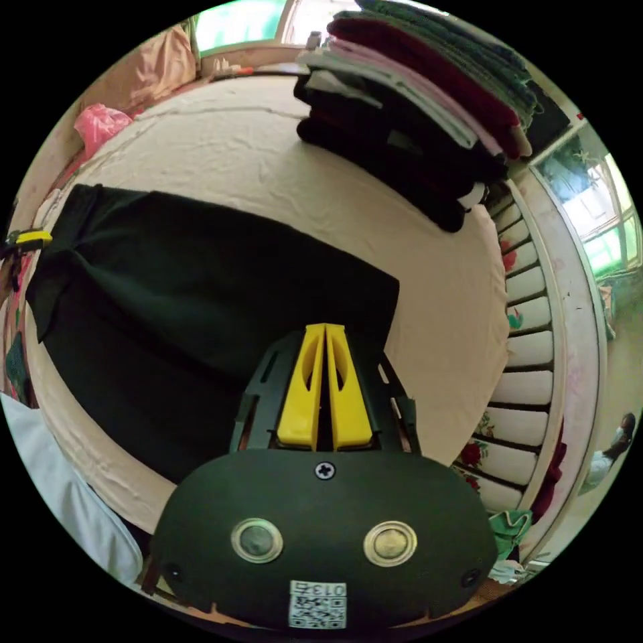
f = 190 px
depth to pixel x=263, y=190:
182 mm
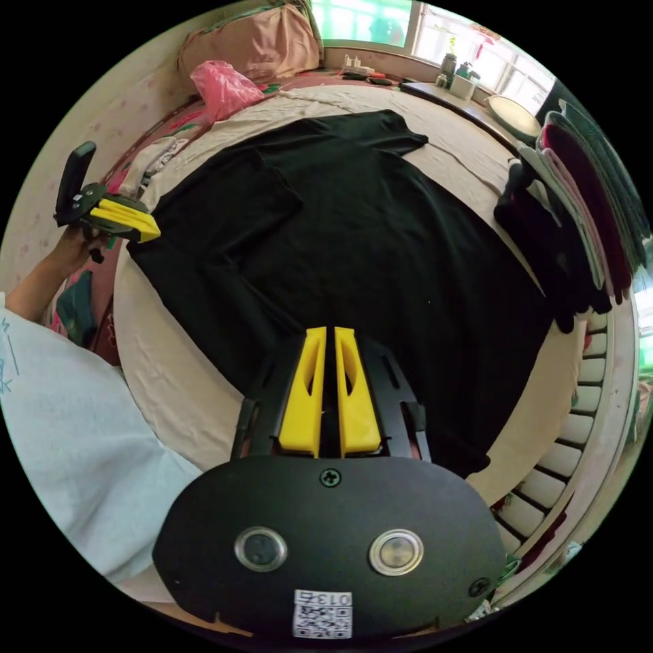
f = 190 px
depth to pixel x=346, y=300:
210 mm
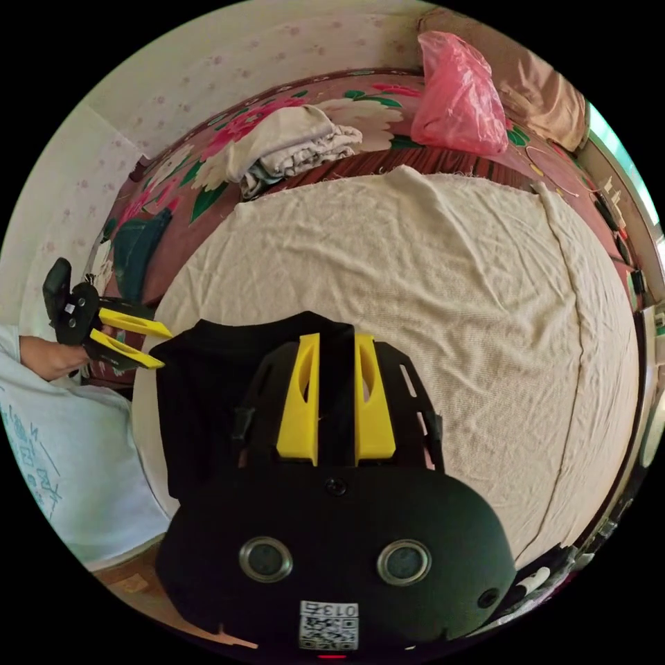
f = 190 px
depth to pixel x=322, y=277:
188 mm
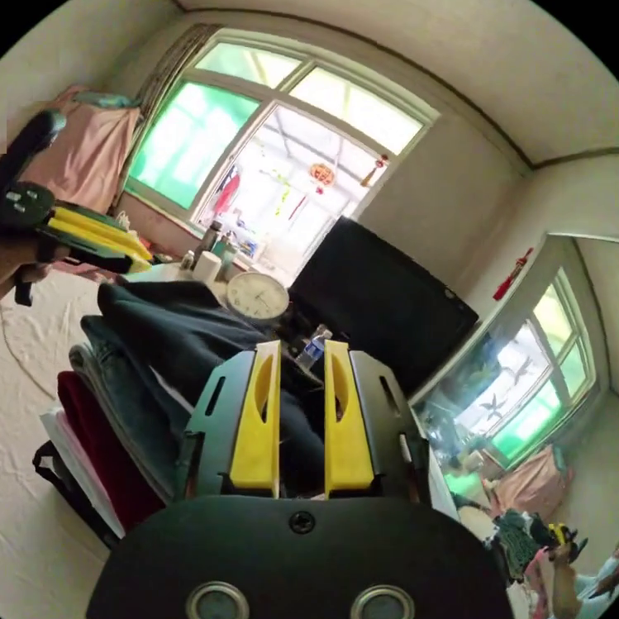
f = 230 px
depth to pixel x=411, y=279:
947 mm
